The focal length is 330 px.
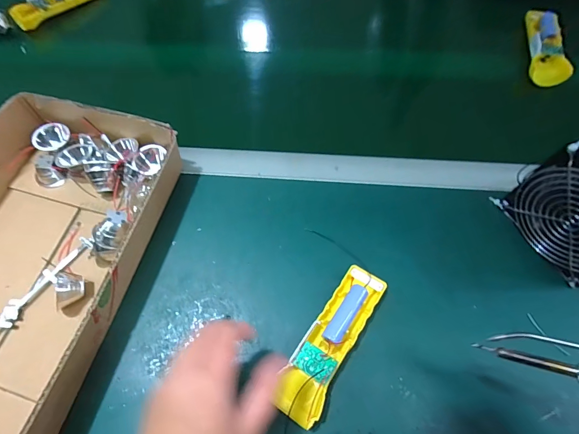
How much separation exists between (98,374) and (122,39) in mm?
1002

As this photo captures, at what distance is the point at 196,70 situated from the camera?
119.7 cm

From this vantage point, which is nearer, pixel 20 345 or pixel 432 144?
pixel 20 345

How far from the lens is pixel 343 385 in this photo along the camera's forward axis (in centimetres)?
32.9

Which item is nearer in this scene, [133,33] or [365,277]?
[365,277]

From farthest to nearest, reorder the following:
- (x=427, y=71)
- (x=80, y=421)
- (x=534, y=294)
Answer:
(x=427, y=71) → (x=534, y=294) → (x=80, y=421)

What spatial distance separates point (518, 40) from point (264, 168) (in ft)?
1.827

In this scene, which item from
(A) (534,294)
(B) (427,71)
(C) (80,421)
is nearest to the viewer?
(C) (80,421)

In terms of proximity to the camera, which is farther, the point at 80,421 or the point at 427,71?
the point at 427,71

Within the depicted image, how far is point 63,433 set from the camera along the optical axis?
296 mm

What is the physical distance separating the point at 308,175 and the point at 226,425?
0.311 meters

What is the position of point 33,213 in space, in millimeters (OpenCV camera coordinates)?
(-327, -4, 407)

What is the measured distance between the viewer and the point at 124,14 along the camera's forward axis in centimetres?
94.2

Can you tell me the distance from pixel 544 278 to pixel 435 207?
0.136 m

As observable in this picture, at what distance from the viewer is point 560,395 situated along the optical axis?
0.318m

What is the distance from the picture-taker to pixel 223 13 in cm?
110.4

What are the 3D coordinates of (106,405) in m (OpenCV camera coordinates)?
(-0.183, 0.188, 0.315)

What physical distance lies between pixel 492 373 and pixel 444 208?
0.616 ft

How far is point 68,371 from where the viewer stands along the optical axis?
0.925 feet

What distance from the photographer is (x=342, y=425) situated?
1.026 ft

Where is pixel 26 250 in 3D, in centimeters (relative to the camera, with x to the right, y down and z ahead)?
(-31.9, 4.1, 38.4)

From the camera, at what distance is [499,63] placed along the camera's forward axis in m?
0.702

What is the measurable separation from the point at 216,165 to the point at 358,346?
0.943ft
